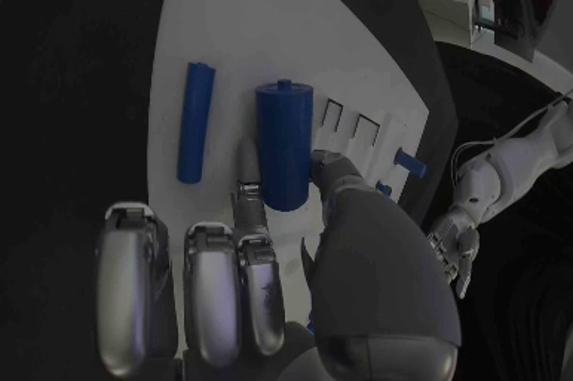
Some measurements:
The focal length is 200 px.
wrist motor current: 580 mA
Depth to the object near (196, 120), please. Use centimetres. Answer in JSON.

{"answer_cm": 9.2}

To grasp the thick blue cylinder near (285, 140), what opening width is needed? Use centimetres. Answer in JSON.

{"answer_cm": 3.3}

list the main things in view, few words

two large blue cylinders, smaller blue pieces, white table, robot hands

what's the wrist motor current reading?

The wrist motor current reads 580 mA.

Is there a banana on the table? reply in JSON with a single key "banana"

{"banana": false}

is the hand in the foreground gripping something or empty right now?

Its thumb and a finger are on either side of the thick blue cylinder, as if gripping it.

